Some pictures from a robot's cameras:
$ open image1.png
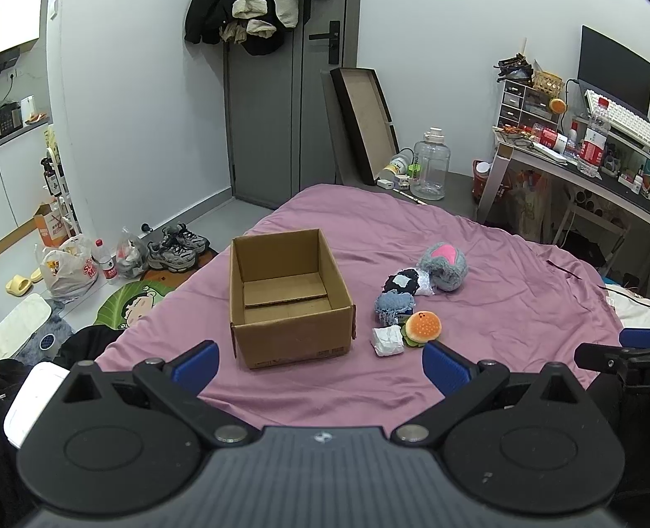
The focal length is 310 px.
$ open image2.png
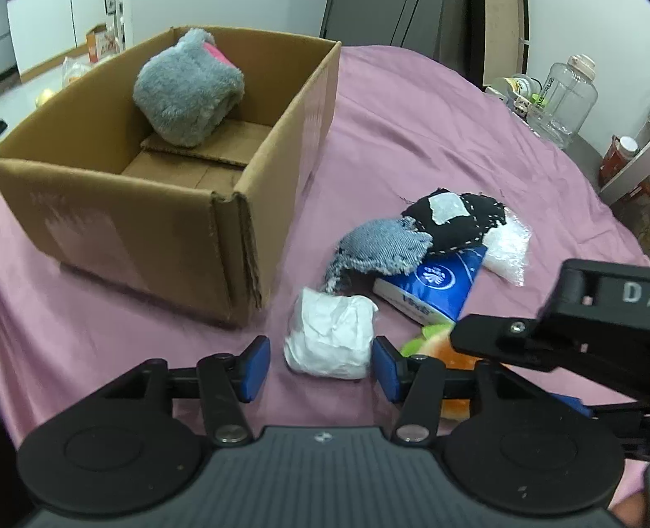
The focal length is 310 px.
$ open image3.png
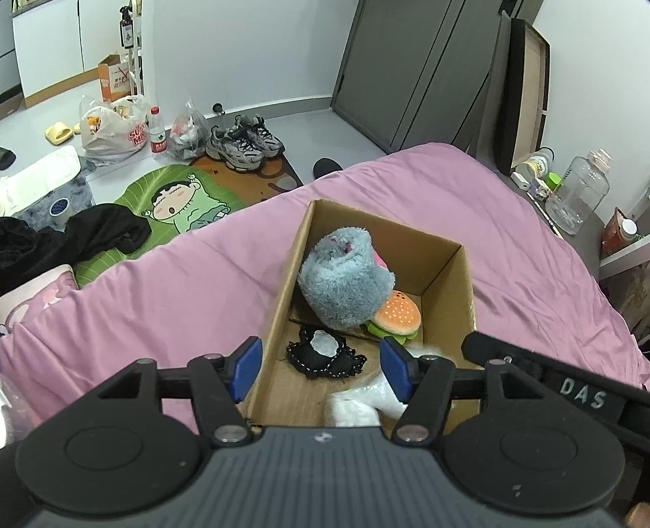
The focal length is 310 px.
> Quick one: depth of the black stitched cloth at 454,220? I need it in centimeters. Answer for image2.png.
Approximately 16.5 cm
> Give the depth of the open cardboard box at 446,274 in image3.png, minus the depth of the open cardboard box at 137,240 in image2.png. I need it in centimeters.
19.0 cm
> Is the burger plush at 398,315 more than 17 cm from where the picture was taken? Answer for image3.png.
Yes
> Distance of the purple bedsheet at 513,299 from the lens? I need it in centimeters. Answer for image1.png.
Approximately 49.8 cm
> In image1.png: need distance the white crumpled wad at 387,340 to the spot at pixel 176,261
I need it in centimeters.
Approximately 108.5 cm
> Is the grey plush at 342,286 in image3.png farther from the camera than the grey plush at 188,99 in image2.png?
Yes
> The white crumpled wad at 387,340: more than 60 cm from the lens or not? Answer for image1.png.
No
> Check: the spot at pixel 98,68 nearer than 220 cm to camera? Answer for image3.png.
Yes
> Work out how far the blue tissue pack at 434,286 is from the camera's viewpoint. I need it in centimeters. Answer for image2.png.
Approximately 16.2 cm
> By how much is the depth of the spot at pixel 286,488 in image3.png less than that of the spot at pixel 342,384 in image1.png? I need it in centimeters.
33.6 cm
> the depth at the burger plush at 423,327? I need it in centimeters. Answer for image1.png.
Approximately 42.4 cm
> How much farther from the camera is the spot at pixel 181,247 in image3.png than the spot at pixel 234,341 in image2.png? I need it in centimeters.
16.1 cm
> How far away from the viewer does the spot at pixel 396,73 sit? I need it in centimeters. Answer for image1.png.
Approximately 104.8 cm
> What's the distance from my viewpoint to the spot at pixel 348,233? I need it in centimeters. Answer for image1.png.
Approximately 67.3 cm
